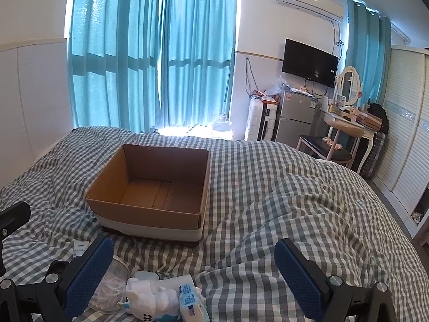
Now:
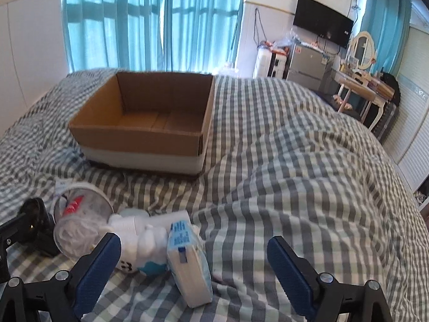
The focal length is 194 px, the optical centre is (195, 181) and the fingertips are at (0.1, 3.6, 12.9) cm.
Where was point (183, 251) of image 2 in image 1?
[191, 308]
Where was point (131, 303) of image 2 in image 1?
out of view
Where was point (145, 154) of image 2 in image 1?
[153, 227]
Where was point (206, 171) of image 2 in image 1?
[205, 237]
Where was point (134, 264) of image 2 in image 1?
[153, 316]
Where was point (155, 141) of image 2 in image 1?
[162, 218]
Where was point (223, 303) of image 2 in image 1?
out of view
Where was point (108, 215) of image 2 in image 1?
[126, 278]
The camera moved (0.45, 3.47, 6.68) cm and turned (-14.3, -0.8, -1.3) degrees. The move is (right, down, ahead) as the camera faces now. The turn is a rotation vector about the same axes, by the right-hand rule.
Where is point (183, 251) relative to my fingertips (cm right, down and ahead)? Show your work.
Same point in image 1: (191, 308)
Lens distortion: too large to triangulate
Depth ≈ 12.1 cm
Right of the camera = (x - centre x) · depth / focal length = (183 - 195) · 12.1 / 194 = -0.7 cm
Down from the camera = (y - centre y) · depth / focal length = (251 - 181) · 12.1 / 194 = 4.4 cm
Offset = (right, down, depth) - fingertips = (-0.7, 4.4, 12.1) - (0.1, 3.6, 12.9) = (-0.8, 0.8, -0.8) cm
Between the fingers? yes
